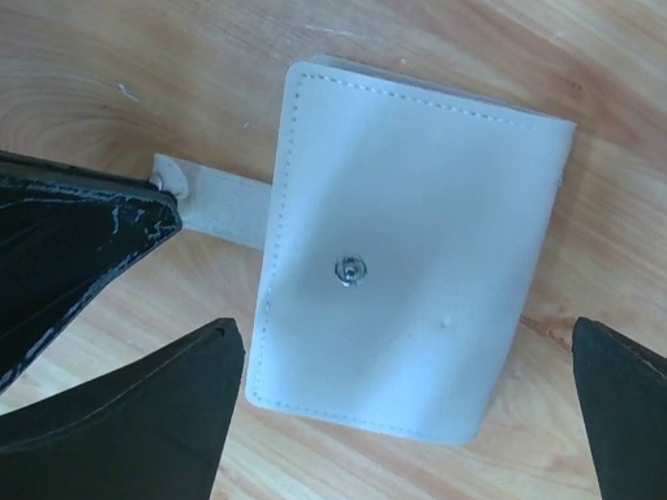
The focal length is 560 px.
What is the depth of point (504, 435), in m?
0.194
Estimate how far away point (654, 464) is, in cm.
10.0
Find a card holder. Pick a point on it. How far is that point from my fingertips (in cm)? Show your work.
Where the fingertips would meet: at (383, 336), depth ~ 14.9 cm
Card holder: at (417, 173), depth ~ 14.9 cm
Ahead = object depth - fingertip depth = 14.9 - 14.9 = 0.0 cm
Right of the fingertips ~ 0.9 cm
Down from the fingertips ~ -4.3 cm
Distance = sqrt(ahead**2 + right**2 + down**2) = sqrt(0.0**2 + 0.9**2 + (-4.3)**2) = 4.4 cm
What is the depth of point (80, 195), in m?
0.142
